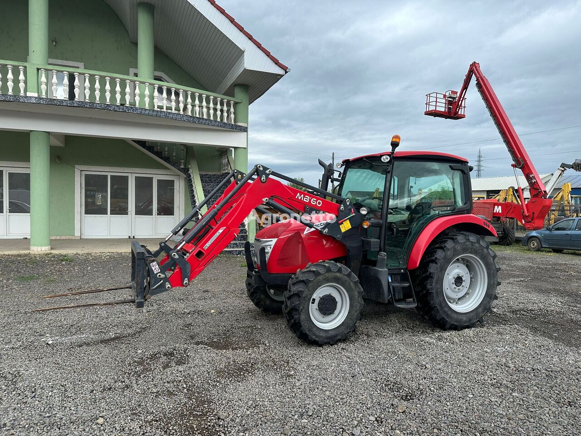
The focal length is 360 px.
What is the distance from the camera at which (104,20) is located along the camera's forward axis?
12609 millimetres

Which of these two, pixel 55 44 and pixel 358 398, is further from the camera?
pixel 55 44

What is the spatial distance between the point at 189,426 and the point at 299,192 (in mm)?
2602

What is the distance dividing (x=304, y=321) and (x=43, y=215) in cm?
877

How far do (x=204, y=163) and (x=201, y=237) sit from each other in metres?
10.1

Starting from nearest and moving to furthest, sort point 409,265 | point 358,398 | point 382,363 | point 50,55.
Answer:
point 358,398 → point 382,363 → point 409,265 → point 50,55

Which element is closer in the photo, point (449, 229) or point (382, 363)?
point (382, 363)

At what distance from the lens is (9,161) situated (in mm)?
11477

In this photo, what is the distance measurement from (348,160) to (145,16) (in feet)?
30.0

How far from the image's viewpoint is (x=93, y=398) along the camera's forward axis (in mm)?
2980

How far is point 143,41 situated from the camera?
35.3ft

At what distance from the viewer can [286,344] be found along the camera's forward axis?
4137 millimetres

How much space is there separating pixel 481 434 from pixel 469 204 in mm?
3190

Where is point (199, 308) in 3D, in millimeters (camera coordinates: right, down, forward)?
(-1408, 1394, 5582)

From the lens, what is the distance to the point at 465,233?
483cm

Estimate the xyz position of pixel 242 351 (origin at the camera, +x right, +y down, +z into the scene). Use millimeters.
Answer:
(-528, 1459, 3957)

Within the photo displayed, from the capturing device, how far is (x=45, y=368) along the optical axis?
11.5ft

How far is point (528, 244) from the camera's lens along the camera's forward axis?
14094 millimetres

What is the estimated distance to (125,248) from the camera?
1046cm

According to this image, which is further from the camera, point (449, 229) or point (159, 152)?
point (159, 152)

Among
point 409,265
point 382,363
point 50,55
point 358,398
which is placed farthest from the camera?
point 50,55

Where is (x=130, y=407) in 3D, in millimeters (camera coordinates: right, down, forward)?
(-1273, 1504, 2877)

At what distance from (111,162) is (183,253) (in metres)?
10.2
